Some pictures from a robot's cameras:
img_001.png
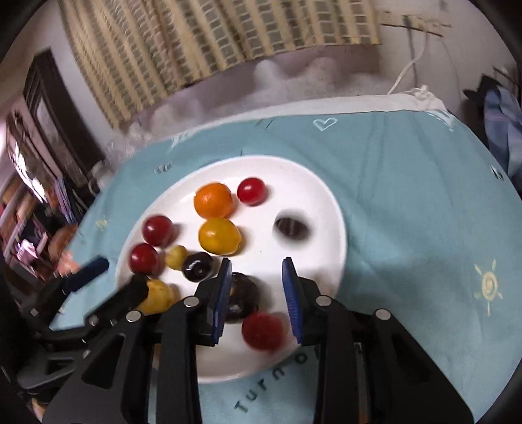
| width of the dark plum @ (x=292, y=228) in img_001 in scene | 2 cm. |
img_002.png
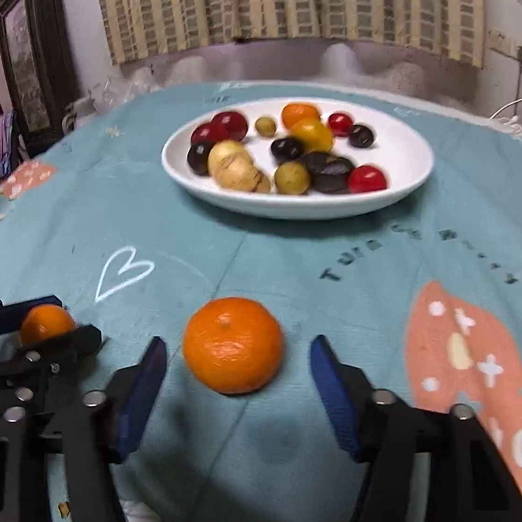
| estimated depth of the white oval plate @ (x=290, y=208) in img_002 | 17 cm. |
